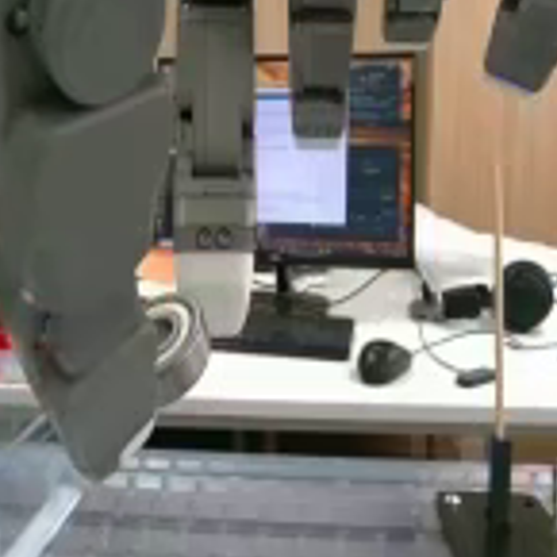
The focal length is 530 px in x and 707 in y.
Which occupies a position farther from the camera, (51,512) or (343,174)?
(343,174)

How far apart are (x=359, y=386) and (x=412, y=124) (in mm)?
447

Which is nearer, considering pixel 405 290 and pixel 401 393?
pixel 401 393

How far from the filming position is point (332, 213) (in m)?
1.020

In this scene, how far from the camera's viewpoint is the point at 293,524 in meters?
0.337

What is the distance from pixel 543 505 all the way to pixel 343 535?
0.137m

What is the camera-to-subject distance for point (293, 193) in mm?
1034

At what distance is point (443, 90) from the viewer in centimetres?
242.2

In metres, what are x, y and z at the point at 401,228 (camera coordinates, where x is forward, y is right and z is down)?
(0.995, 0.234, -0.072)

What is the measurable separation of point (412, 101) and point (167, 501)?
80.6cm

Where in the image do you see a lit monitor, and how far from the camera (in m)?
[305, 163], 1.031 m

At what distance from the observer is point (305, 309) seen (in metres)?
1.021

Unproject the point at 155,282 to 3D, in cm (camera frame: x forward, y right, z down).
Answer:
(104.3, -24.0, 0.5)

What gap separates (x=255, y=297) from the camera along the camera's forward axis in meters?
1.087

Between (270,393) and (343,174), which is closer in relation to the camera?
(270,393)

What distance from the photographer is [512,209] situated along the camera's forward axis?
2.452 meters

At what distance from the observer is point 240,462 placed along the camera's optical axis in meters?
0.404

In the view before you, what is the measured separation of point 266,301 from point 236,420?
0.391 m

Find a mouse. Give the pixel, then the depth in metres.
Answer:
(382, 363), 0.737 metres
